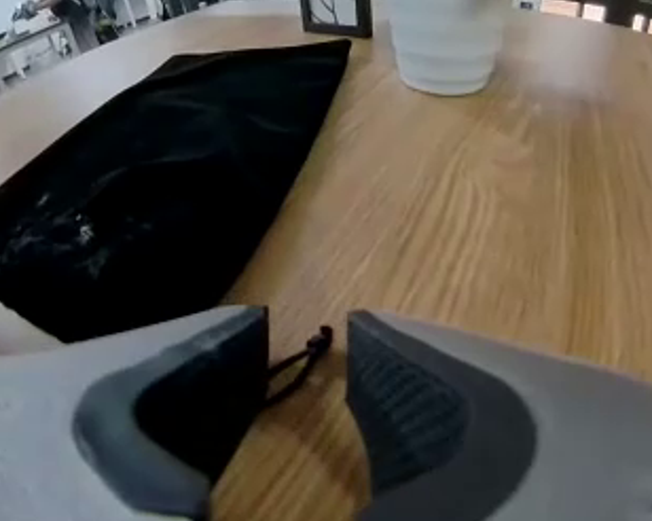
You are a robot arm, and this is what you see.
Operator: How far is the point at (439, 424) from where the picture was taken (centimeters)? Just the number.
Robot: 7.5
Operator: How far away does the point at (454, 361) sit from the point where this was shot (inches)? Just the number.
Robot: 3.2
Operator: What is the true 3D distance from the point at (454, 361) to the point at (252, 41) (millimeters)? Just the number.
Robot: 454
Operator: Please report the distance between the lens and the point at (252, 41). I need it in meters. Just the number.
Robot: 0.368
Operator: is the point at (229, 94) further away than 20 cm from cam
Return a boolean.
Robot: true
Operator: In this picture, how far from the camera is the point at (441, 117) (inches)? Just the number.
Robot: 8.0
